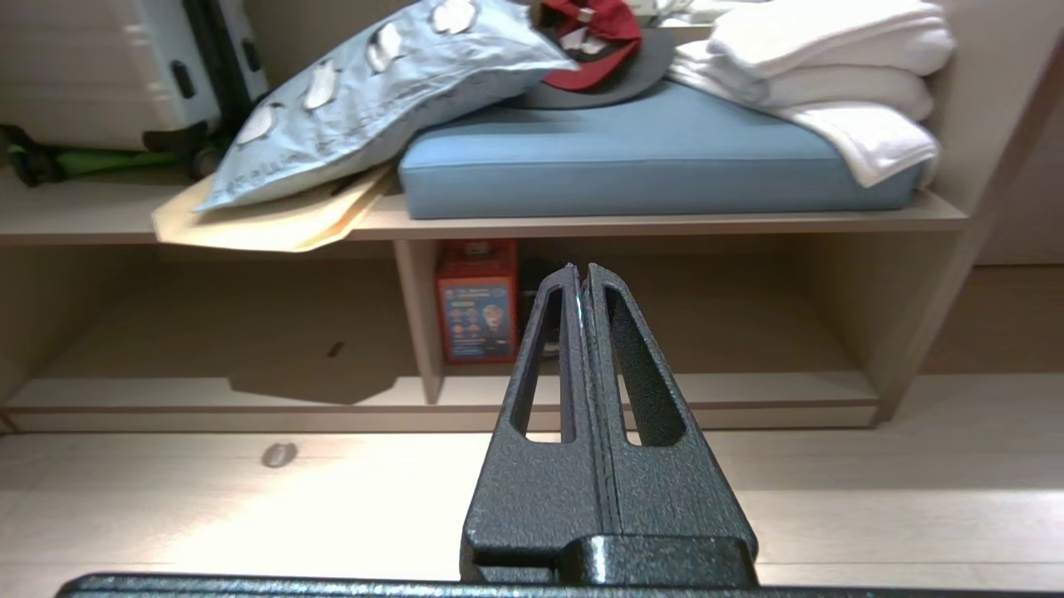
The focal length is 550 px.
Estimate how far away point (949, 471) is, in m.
0.898
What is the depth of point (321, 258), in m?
1.318
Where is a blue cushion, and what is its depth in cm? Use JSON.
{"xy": [674, 152], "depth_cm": 72.3}
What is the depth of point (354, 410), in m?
0.961
